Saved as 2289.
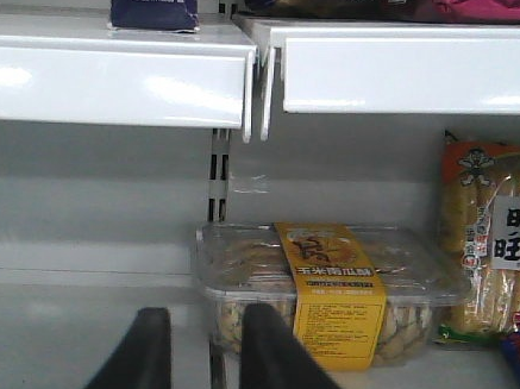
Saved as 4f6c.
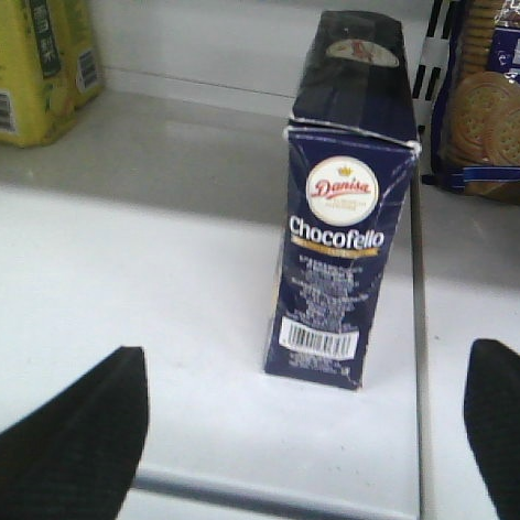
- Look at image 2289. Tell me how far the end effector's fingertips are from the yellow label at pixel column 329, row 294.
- 37.7 centimetres
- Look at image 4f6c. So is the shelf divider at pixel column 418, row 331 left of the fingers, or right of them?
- right
